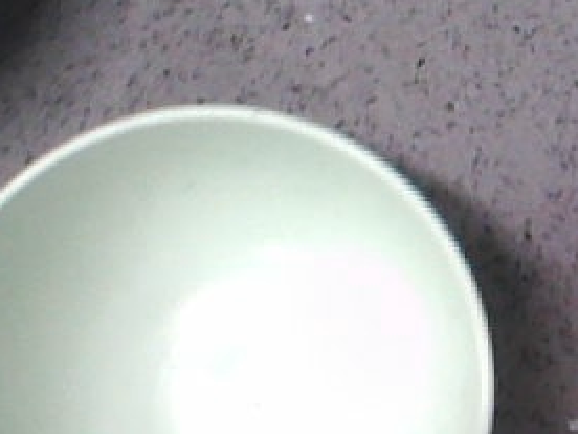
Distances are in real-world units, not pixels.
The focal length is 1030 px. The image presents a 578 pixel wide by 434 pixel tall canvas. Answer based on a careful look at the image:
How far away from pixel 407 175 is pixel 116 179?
0.272 ft

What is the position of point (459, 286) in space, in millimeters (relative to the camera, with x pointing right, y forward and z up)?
(36, 215, -15)

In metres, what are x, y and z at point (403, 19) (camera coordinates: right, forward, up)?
(0.034, 0.305, 0.058)

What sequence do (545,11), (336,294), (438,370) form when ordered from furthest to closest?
(545,11)
(336,294)
(438,370)

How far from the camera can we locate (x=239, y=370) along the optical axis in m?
0.281

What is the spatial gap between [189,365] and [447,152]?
93 mm

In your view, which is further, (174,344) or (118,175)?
(174,344)

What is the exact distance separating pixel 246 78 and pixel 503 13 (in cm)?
7.8

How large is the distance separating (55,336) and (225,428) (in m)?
0.050

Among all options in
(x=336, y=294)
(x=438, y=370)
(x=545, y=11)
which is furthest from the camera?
(x=545, y=11)

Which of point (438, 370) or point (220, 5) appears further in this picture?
point (220, 5)

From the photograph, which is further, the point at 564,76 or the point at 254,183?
the point at 564,76

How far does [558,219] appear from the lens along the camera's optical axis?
11.10 inches

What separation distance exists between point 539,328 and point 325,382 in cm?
6.0

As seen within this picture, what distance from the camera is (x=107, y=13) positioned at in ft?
1.056

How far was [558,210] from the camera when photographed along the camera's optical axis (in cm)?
28.2

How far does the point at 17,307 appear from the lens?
258mm

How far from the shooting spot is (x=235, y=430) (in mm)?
276

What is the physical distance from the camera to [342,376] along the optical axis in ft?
0.900

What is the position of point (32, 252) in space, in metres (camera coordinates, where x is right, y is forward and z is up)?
(-0.061, 0.256, -0.009)

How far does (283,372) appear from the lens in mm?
278

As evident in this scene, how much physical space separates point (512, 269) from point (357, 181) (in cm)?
6.7

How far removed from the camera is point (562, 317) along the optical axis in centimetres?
27.5
